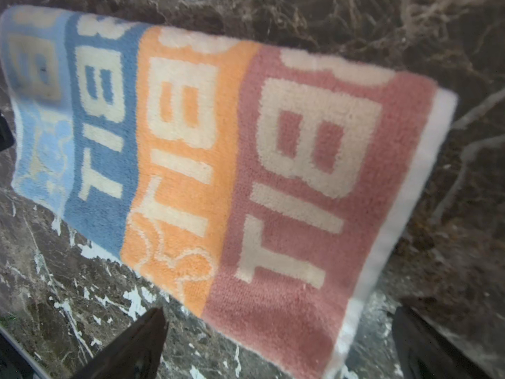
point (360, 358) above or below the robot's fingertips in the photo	below
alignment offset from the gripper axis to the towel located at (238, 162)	left: 0.016 m, then up: 0.049 m
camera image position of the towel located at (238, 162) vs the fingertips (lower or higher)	higher
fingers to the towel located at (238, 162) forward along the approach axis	0.036 m
